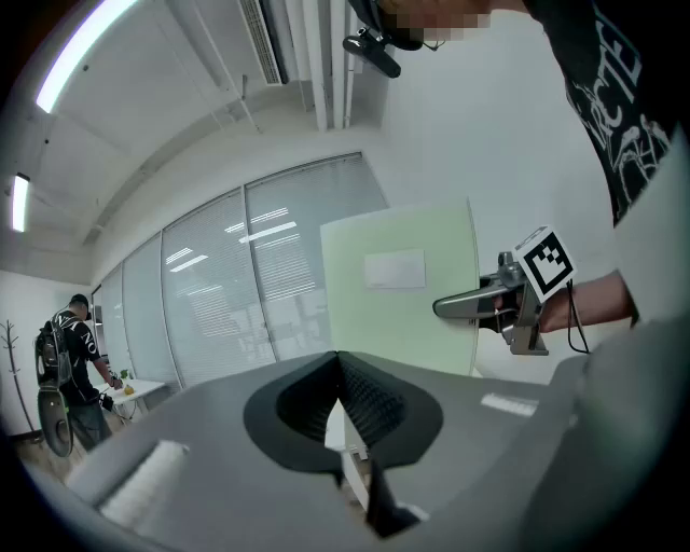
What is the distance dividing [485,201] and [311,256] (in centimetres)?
111.7

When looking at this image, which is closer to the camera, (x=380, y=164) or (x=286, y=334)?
(x=286, y=334)

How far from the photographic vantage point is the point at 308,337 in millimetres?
1061

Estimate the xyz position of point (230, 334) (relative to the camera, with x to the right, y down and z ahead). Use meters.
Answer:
(-0.864, 0.449, 1.049)

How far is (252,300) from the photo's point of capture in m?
1.080

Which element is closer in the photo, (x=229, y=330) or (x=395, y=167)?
(x=229, y=330)

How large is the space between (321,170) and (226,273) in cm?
113.9

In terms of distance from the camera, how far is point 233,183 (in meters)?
1.190

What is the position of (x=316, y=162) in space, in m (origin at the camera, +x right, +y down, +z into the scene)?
(-0.238, -0.981, 1.228)

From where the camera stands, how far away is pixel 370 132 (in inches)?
50.79

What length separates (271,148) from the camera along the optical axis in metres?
1.244

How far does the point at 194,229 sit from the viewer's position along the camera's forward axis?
3.822 feet

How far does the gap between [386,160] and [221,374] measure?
2.292 meters

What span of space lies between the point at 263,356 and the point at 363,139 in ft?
6.683

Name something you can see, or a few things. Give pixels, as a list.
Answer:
- person (65, 367)

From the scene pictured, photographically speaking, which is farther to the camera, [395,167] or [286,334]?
[395,167]

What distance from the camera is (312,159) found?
122.7 centimetres

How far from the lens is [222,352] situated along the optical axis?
1033 mm
